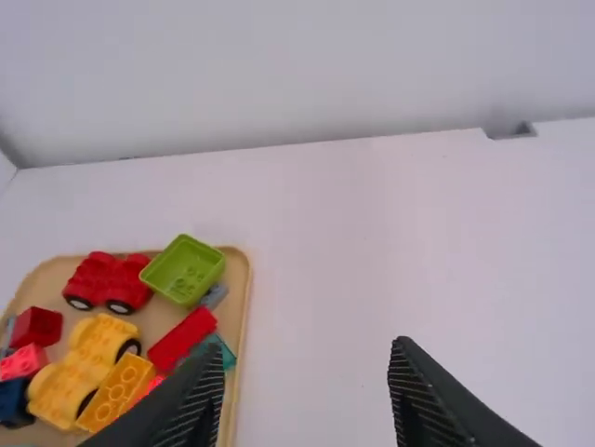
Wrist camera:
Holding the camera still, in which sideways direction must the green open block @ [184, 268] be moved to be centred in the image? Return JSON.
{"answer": "right"}
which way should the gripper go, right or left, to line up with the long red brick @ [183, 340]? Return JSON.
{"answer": "left"}
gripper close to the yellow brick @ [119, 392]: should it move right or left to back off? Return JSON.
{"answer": "right"}
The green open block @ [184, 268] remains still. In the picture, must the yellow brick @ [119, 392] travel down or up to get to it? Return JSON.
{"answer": "up"}
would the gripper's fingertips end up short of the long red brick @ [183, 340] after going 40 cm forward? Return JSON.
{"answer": false}
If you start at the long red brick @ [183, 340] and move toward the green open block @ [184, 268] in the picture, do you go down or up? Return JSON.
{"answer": "up"}
